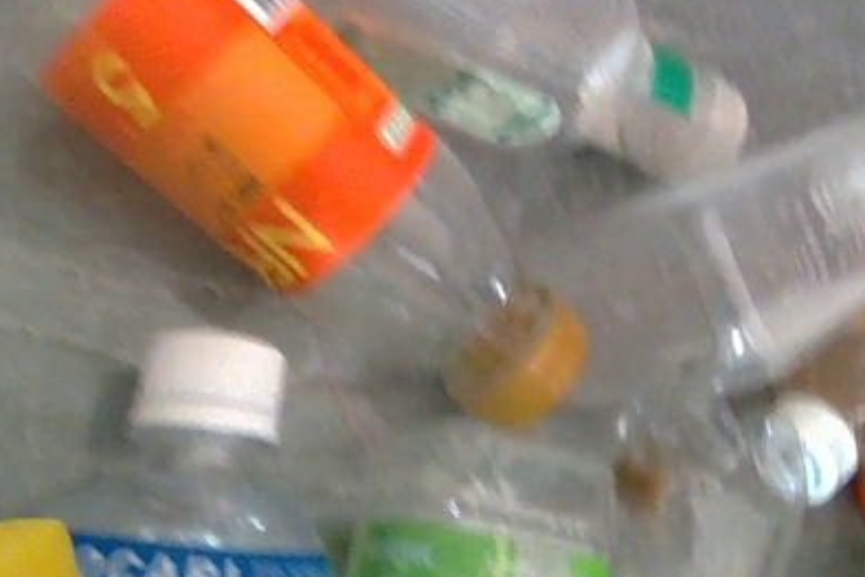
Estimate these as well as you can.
To lose sight of the orange-labelled bottle near (244, 112) as quickly as possible by panning, which way should the camera go, left or right?

Right.

Is the left half of the image free of the orange-labelled bottle near (244, 112)?

No.

